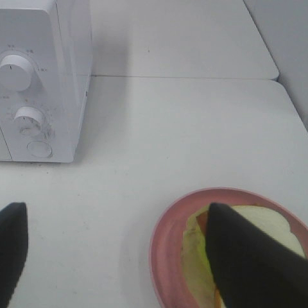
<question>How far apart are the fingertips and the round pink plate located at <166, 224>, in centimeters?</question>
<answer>31.4 centimeters.</answer>
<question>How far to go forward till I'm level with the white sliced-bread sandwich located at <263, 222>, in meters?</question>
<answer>Approx. 0.218 meters.</answer>
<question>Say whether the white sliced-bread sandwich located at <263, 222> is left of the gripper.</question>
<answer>no</answer>
